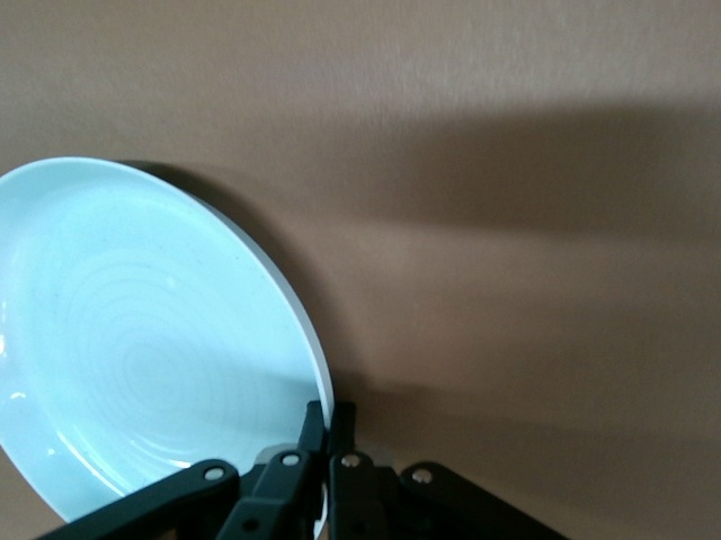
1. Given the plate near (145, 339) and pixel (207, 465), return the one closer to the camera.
Pixel (207, 465)
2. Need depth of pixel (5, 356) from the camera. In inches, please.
7.9 inches
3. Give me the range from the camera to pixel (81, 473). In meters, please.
0.206 meters
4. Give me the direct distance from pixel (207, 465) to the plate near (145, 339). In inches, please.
3.4 inches
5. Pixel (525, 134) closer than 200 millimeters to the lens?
Yes
